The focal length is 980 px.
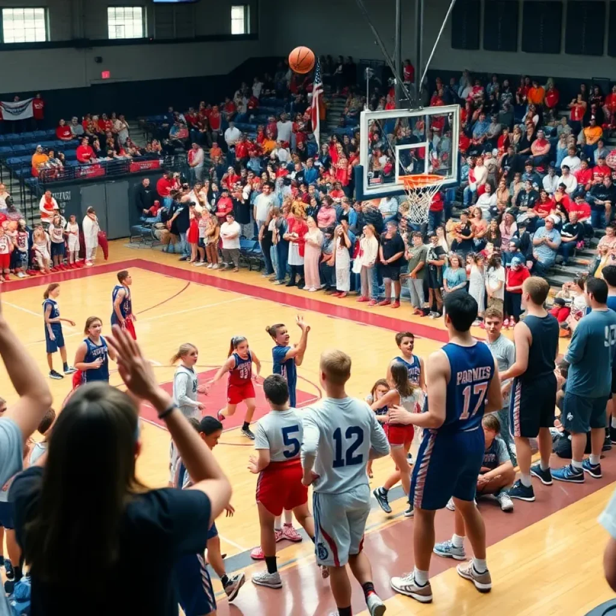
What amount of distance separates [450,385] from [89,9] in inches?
956

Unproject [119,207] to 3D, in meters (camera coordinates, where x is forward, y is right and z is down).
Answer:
(24.38, -4.68, -2.48)

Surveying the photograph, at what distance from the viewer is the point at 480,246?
57.5 feet

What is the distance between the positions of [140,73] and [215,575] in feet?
77.0

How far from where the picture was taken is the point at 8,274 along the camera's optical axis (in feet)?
67.5

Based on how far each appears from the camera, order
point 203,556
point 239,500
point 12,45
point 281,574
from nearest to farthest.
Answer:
point 203,556
point 281,574
point 239,500
point 12,45

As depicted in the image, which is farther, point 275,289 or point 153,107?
point 153,107

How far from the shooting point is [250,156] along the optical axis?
25.1 meters

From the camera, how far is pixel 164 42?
29578mm

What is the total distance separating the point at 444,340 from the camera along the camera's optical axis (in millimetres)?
15648

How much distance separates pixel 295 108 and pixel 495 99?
21.0 ft

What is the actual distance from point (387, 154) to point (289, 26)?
51.7 ft

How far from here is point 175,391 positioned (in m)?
9.54

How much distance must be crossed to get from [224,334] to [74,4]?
50.1 feet

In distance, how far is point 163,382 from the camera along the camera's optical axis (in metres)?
13.8

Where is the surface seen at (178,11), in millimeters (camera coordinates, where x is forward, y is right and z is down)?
(29578, -3882, -8912)

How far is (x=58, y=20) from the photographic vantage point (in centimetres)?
2734

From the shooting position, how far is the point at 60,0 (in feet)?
88.9

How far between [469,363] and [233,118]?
2315cm

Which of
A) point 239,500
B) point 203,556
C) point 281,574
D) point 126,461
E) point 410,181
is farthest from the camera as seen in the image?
point 410,181

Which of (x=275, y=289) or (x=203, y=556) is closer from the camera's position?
(x=203, y=556)

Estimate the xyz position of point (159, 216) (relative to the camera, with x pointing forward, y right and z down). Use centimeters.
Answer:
(2320, -350, -216)
